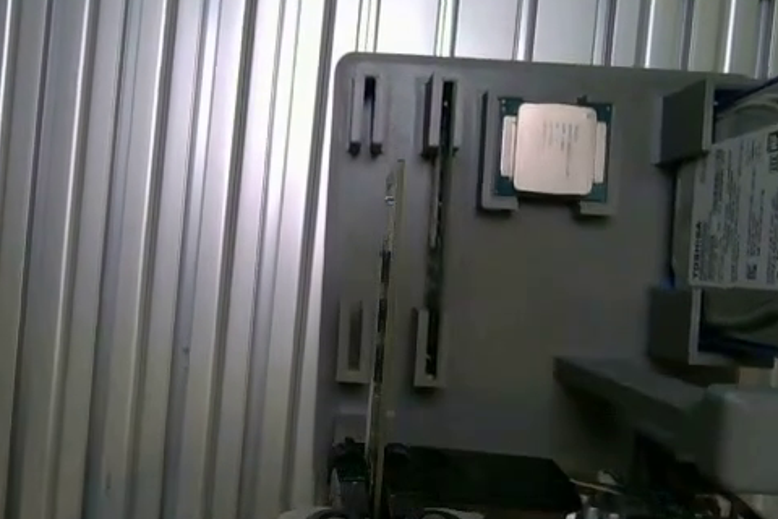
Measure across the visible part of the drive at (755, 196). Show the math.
Real size: about 10.3 cm
Opposite edges: (755, 90), (755, 352)
Size in the image = 352 - 90 = 262 px
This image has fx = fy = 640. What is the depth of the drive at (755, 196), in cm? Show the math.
Depth = focal length * real size / size in the image = 640 * 10.3 / 262 = 25.2 cm
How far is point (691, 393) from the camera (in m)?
0.210
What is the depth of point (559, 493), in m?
0.255
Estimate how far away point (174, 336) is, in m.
0.323
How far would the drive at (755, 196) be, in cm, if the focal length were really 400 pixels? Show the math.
Depth = focal length * real size / size in the image = 400 * 10.3 / 262 = 15.7 cm
